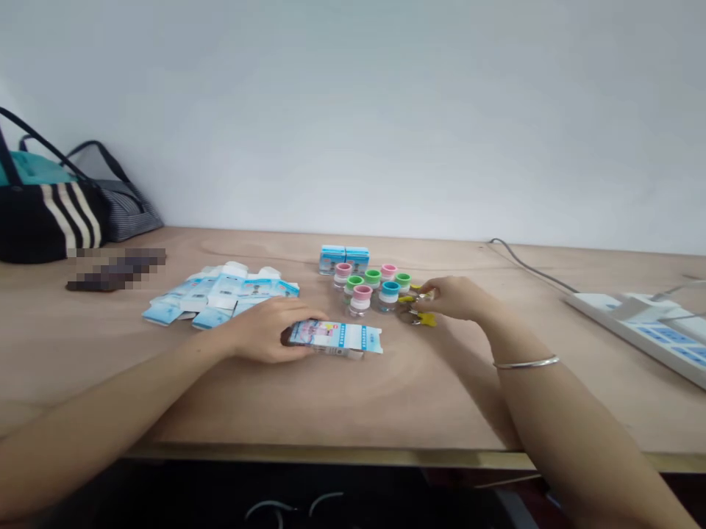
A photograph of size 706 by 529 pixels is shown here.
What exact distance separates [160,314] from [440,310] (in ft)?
1.269

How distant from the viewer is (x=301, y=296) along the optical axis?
41.6 cm

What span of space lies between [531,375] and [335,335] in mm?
200

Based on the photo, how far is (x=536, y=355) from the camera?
0.262 metres

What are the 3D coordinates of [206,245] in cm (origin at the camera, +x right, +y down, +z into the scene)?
(-36.0, -6.2, 54.2)

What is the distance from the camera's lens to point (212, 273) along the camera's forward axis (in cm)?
39.2

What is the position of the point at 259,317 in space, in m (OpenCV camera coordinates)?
(-0.106, 0.079, 0.259)

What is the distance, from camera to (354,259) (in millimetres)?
459

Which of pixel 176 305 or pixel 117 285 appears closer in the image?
pixel 176 305

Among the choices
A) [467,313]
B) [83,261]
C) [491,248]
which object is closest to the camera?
[467,313]

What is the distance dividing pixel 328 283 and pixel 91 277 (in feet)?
1.336

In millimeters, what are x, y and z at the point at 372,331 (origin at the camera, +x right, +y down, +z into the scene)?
(23, 112, 307)

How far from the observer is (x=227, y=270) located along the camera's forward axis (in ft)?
1.269

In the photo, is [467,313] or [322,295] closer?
[467,313]

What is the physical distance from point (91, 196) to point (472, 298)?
2.440 ft

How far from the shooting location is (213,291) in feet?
1.090

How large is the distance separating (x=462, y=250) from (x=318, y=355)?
1.867ft

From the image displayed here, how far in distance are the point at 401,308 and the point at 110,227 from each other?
2.235ft

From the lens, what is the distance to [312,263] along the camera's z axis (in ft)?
1.715

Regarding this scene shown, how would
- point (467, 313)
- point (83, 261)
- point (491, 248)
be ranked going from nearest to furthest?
point (467, 313) < point (83, 261) < point (491, 248)

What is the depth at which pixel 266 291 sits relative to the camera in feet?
1.204

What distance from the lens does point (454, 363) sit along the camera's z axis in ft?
1.058
